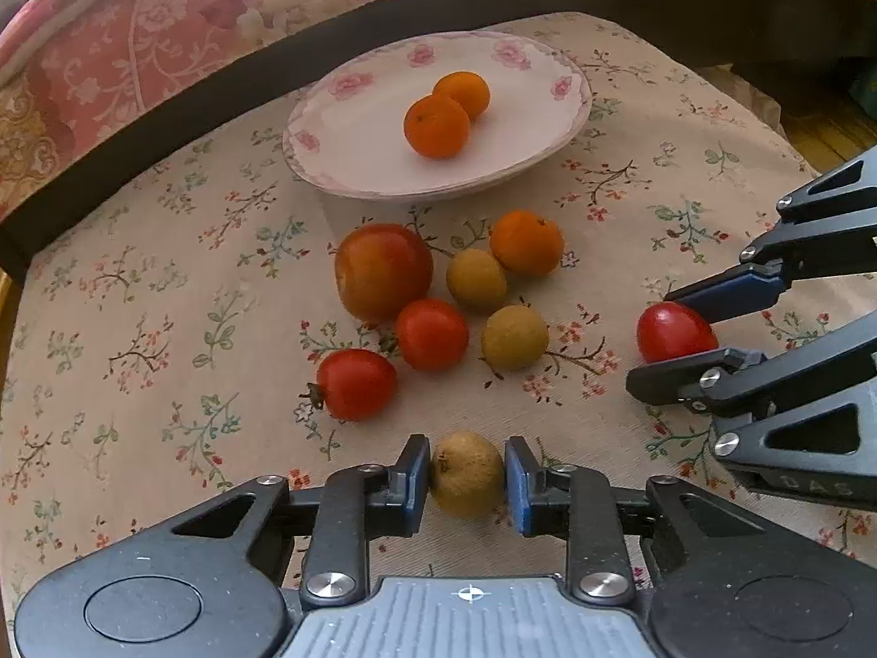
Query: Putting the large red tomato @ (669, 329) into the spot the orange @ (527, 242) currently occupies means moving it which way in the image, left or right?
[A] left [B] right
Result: A
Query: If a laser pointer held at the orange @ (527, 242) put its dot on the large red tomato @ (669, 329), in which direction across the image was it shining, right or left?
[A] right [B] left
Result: A
